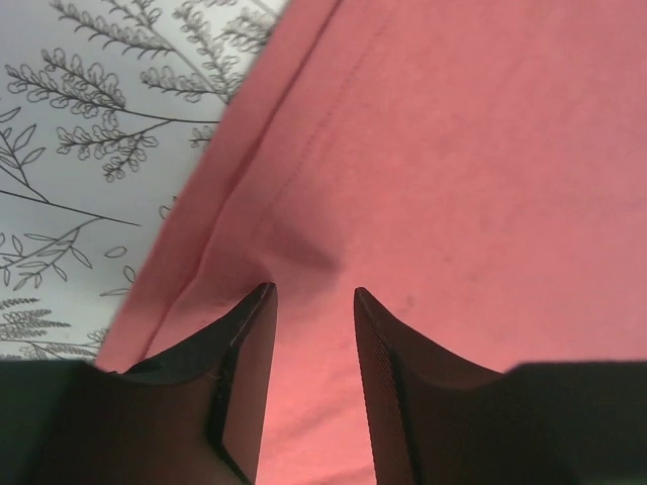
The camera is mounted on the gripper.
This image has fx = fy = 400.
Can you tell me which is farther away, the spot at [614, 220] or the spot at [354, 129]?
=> the spot at [614, 220]
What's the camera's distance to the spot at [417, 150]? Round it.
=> 0.14 m
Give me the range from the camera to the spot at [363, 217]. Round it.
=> 0.14 m
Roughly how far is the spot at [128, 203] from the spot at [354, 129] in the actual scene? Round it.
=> 0.07 m
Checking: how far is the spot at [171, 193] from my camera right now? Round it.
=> 0.12 m
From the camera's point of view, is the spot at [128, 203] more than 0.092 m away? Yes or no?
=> yes
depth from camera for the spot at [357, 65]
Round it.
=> 0.12 m
